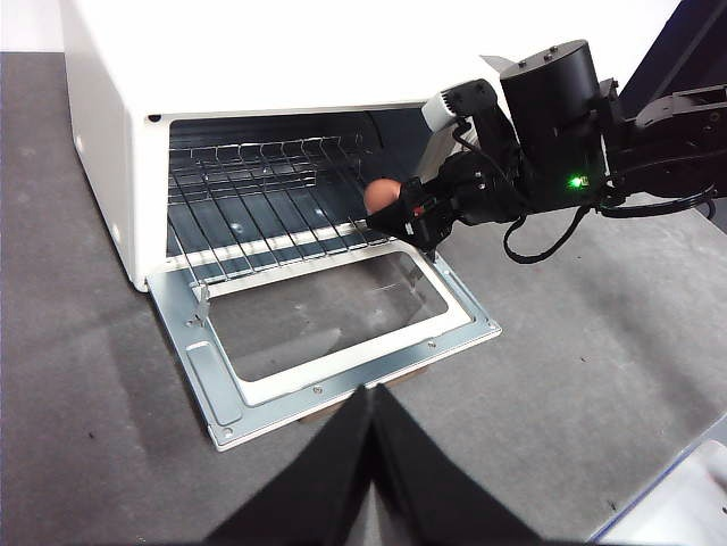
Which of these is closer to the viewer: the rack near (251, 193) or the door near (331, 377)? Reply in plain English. Weighing the rack near (251, 193) against the door near (331, 377) for camera distance, the nearer is the door.
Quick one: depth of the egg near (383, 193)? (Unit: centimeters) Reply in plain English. From the lens, the egg near (383, 193) is about 51.3 cm away.
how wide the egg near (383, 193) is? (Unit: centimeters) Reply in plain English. The width of the egg near (383, 193) is 4.2 cm.
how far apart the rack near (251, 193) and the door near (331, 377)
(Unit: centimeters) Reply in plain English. Straight-line distance, the rack near (251, 193) to the door near (331, 377): 24.6 cm.
